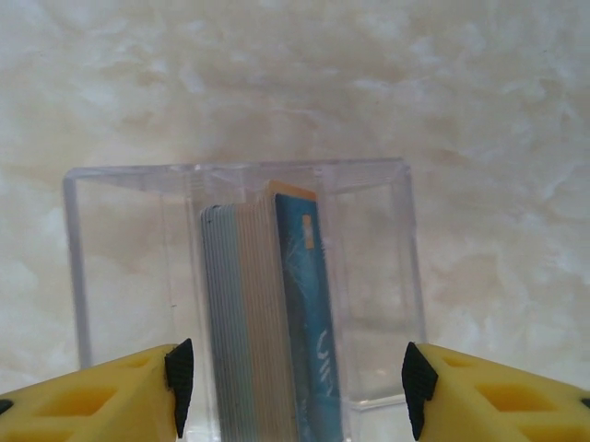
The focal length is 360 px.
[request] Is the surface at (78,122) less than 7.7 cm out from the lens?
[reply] no
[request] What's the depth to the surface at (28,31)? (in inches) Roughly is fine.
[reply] 6 in
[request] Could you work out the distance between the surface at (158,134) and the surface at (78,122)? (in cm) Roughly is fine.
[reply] 3 cm
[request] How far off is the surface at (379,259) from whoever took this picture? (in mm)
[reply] 166 mm
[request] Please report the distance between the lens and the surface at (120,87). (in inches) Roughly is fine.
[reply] 6 in
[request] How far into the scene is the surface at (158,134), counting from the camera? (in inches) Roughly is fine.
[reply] 6 in
